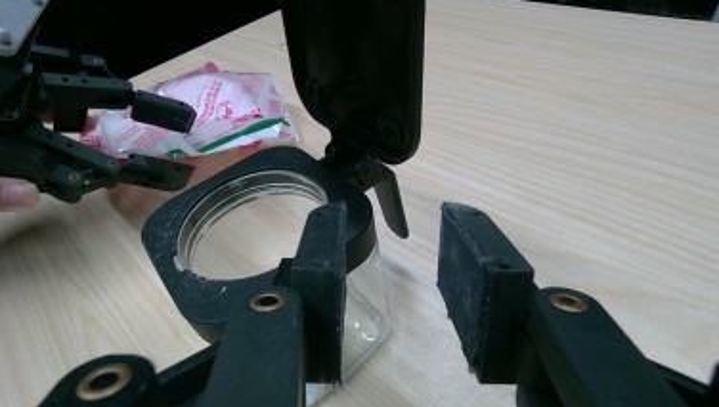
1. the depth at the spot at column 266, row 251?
roughly 9.9 in
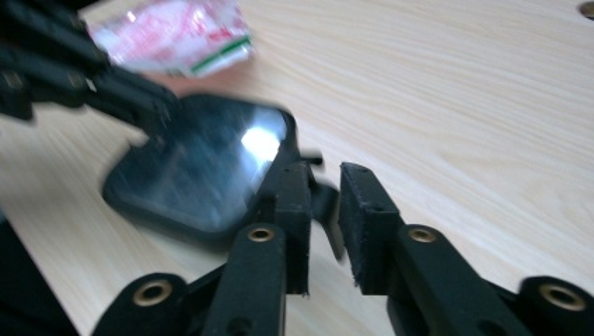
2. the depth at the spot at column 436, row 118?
roughly 9.9 in
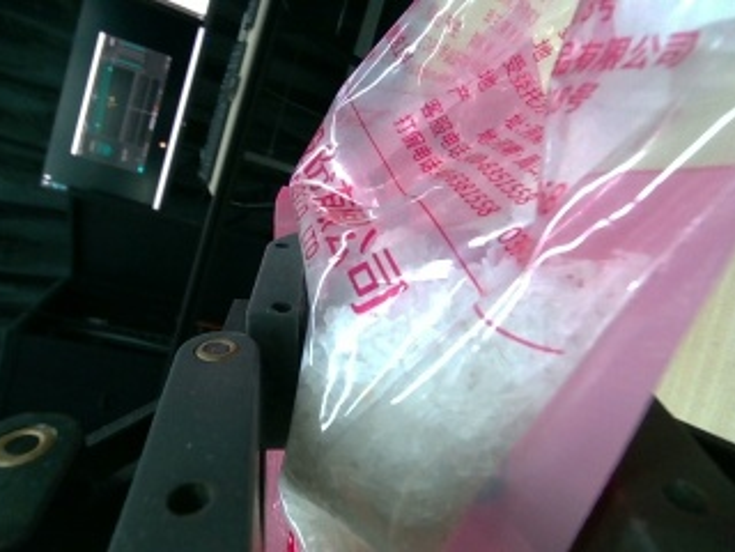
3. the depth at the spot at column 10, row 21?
roughly 64.1 in
